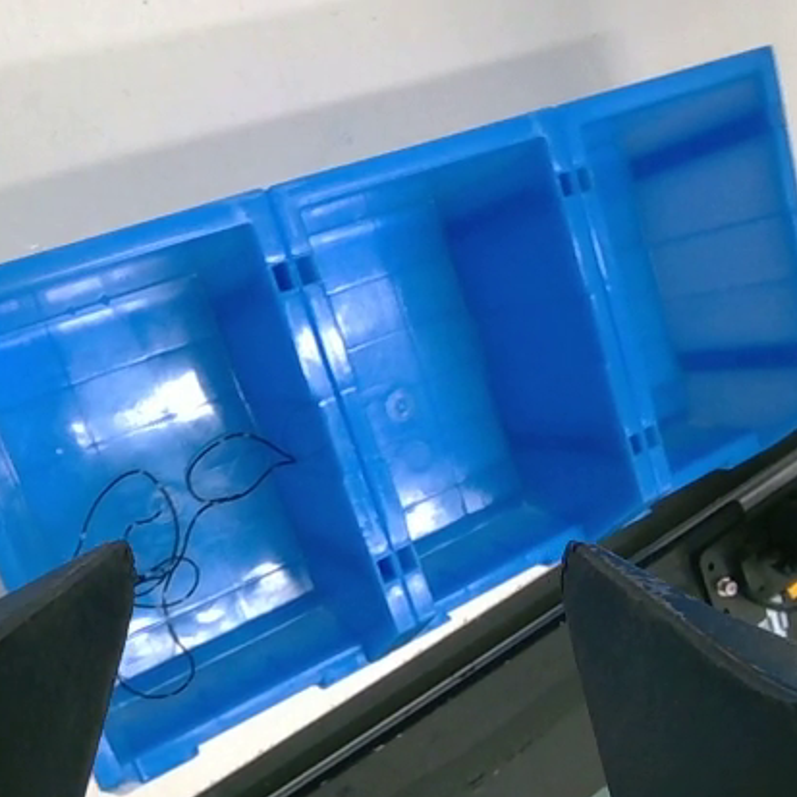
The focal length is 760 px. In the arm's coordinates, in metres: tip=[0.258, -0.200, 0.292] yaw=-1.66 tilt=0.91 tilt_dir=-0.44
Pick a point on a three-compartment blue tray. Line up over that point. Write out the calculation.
Three-compartment blue tray: at (346, 392)
Where the gripper would land: (141, 477)
Error right in the picture ≈ 0.071 m
Error up in the picture ≈ 0.041 m
Picture right, in the arm's axes = (cos(yaw), sin(yaw)) = (cos(-1.66), sin(-1.66)) = (-0.089, -0.996)
Picture up, in the arm's axes = (-sin(yaw), cos(yaw)) = (0.996, -0.089)
Move = error right · picture right + error up · picture up = 0.071 · (-0.089, -0.996) + 0.041 · (0.996, -0.089) = (0.035, -0.074) m
New position = tip + move = (0.258, -0.200) + (0.035, -0.074) = (0.293, -0.274) m
Distance to move = √(0.035² + (-0.074)²) = 0.082 m
Lined up to begin with (within 0.02 m)? 0.082 ≥ 0.02, so no
